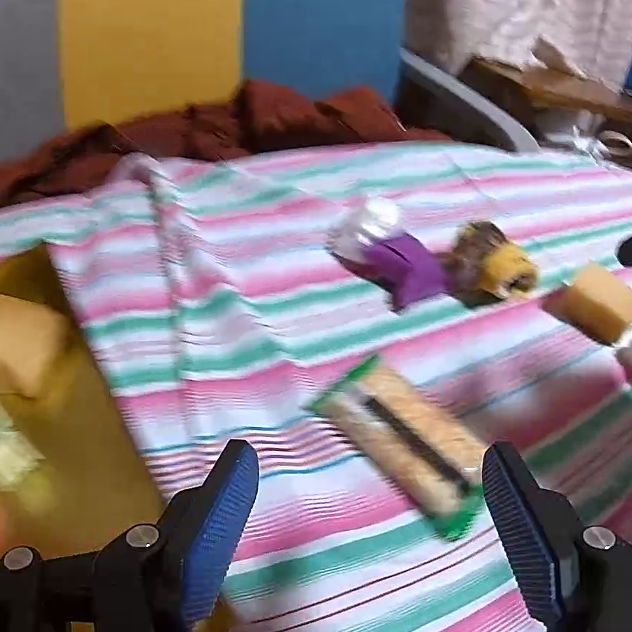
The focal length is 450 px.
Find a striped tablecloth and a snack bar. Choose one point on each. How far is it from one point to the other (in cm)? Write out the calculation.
Striped tablecloth: at (526, 196), depth ≈ 49.9 cm
Snack bar: at (400, 444), depth ≈ 23.4 cm
Difference across the image ≈ 27.7 cm
Depth difference = 49.9 - 23.4 = 26.5 cm
Straight-line distance = √(difference across the image² + depth difference²) = √(27.7² + 26.5²) = 38.3 cm
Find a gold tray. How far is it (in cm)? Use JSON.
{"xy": [115, 400], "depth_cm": 23.7}
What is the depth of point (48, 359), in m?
0.23
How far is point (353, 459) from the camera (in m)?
0.24
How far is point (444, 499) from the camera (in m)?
0.22
